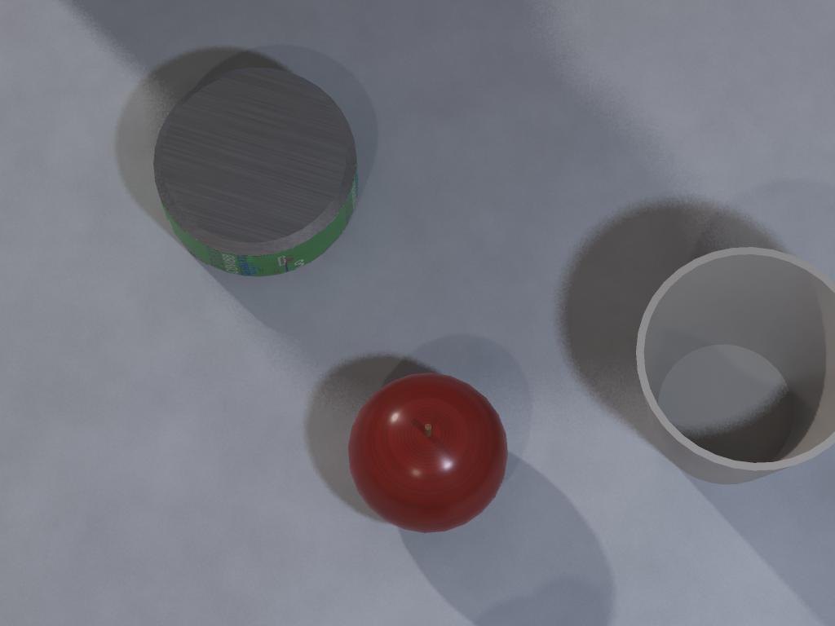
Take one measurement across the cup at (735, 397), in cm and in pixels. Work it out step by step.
Actual size ≈ 9.5 cm
Endpoints: (735, 248), (735, 483)
Size in pixels = 483 - 248 = 235 px
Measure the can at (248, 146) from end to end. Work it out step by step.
Actual size ≈ 8.8 cm
Endpoints: (224, 72), (290, 270)
Size in pixels = √((290 - 224)² + (270 - 72)²) = 209 px
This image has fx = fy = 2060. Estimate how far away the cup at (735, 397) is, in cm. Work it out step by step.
Depth = focal length · actual size / size in pixels = 2060 · 9.5 / 235 = 83.3 cm
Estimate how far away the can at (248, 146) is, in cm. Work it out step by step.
Depth = focal length · actual size / size in pixels = 2060 · 8.8 / 209 = 86.7 cm
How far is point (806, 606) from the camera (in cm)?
83.5
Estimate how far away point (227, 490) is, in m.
0.850
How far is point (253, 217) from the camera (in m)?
0.850
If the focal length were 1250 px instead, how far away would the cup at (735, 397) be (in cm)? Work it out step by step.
Depth = focal length · actual size / size in pixels = 1250 · 9.5 / 235 = 50.5 cm
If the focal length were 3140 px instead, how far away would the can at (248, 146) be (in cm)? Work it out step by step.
Depth = focal length · actual size / size in pixels = 3140 · 8.8 / 209 = 132.2 cm
